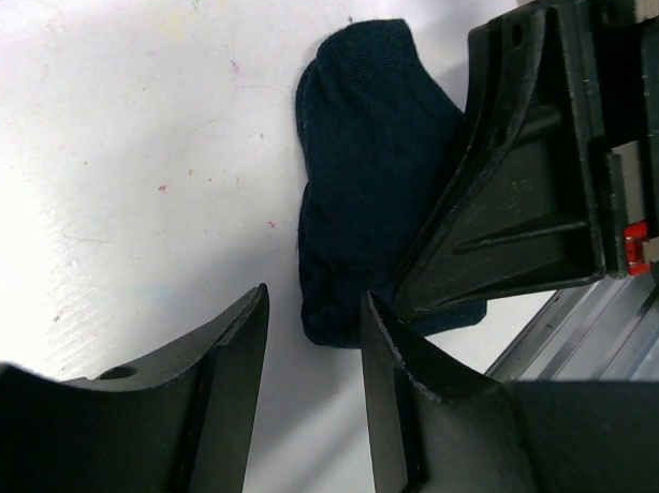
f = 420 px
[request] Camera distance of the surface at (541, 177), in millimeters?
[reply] Depth: 154 mm.
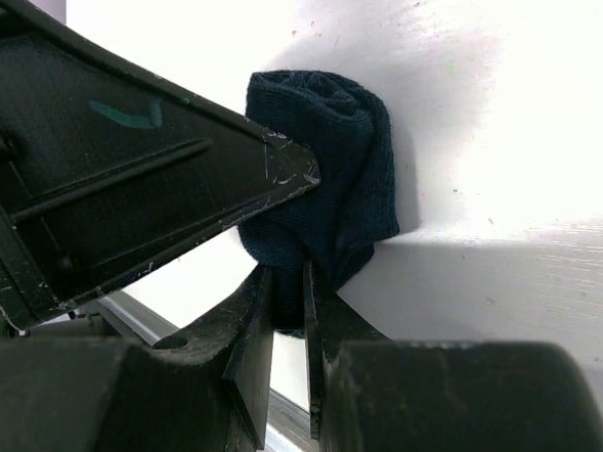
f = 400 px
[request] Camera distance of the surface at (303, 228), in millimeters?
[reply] Depth: 128 mm.
